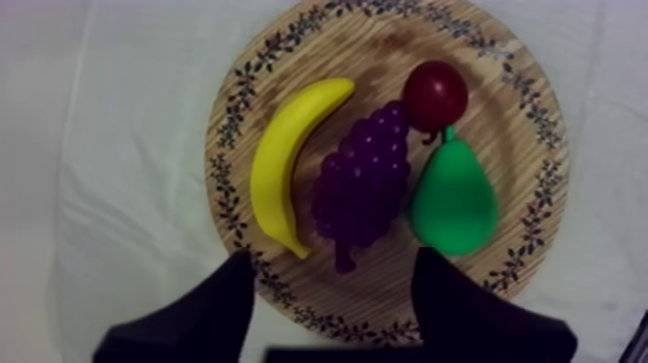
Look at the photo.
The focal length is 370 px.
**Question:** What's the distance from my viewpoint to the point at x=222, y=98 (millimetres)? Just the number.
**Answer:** 332

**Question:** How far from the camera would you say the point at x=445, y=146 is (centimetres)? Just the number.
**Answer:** 26.6

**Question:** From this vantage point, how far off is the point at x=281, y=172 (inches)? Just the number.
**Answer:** 12.0

